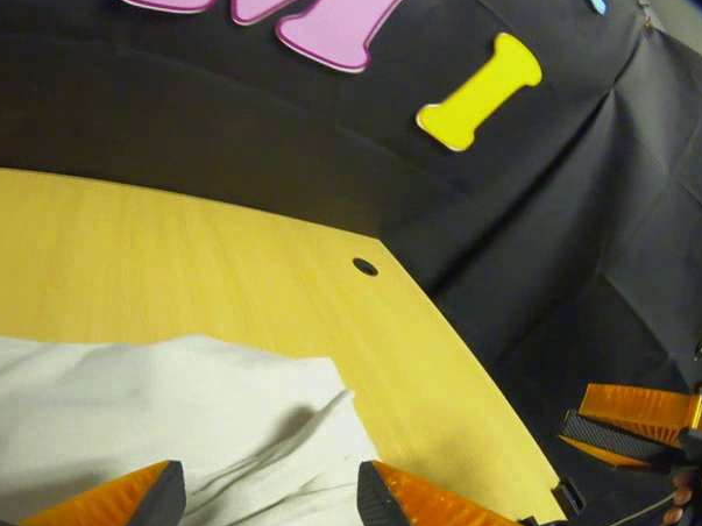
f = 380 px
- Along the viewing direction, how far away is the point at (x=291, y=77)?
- About 18.6 in.
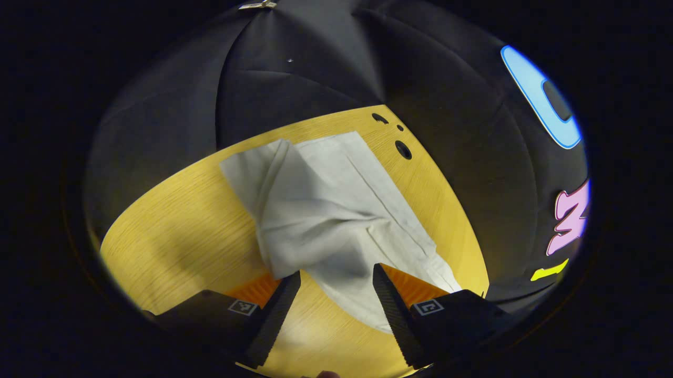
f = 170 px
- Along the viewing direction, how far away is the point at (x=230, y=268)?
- About 4.3 in.
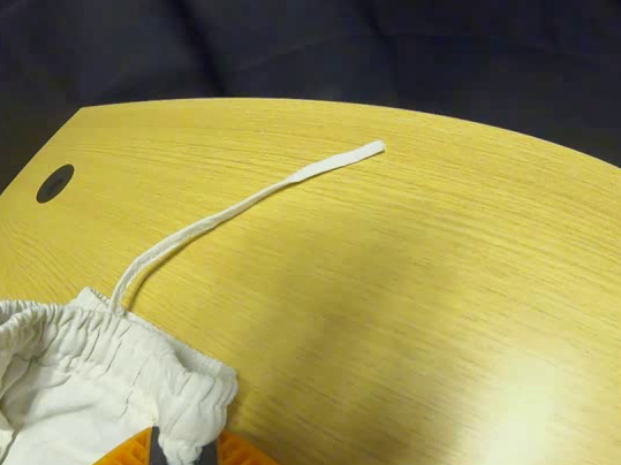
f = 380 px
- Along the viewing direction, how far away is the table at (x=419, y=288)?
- About 6.1 in.
